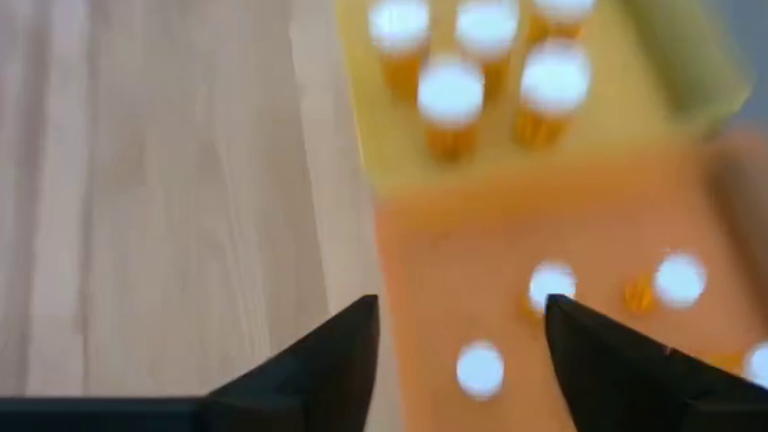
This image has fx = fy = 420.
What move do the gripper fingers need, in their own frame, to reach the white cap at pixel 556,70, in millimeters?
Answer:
77 millimetres to the right, 62 millimetres up and 195 millimetres forward in the hand's frame.
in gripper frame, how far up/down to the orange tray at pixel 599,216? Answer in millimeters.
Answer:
The up/down move of the end effector in its own frame that lines it up with the orange tray at pixel 599,216 is 38 millimetres down.
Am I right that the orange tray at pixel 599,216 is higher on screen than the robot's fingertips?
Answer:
Yes.
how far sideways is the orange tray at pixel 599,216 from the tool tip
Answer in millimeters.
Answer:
Estimate: 121 millimetres to the right.
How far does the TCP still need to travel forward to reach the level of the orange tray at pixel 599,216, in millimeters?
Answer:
About 200 millimetres.
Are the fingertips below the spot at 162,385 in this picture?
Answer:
No.
